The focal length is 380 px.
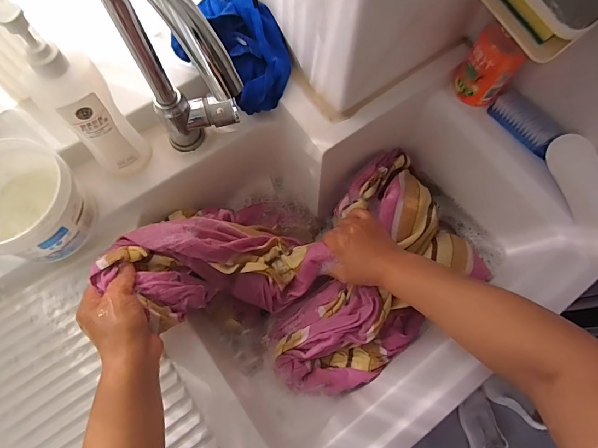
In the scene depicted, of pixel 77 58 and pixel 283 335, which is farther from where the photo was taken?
pixel 283 335

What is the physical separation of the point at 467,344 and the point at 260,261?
26.3 centimetres

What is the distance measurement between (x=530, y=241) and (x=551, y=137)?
14.8 centimetres

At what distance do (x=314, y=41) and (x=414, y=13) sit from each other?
123mm

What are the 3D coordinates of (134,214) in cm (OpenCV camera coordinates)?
(-22.3, -1.2, 52.7)

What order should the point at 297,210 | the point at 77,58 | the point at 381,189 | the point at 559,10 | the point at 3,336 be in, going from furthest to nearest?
the point at 297,210 > the point at 381,189 > the point at 3,336 > the point at 77,58 > the point at 559,10

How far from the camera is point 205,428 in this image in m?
0.43

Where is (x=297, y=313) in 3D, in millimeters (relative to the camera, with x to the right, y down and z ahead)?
(-1, 126, 539)

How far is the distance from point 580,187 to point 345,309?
1.144 feet

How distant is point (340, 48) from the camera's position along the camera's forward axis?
1.376 ft

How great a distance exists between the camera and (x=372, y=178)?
571 millimetres

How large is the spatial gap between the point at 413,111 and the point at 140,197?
429 mm

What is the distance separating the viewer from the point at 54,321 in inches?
18.66

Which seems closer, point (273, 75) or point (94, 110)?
point (94, 110)

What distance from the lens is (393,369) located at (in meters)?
0.51

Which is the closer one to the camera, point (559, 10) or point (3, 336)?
point (559, 10)

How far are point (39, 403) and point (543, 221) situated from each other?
0.67m

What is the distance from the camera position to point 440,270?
0.44m

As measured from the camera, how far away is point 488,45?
473mm

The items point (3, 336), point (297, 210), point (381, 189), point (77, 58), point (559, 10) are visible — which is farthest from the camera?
point (297, 210)

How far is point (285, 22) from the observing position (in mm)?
489

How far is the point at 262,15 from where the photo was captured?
50.0cm

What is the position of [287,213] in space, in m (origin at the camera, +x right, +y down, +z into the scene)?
(-0.019, -0.018, 0.646)
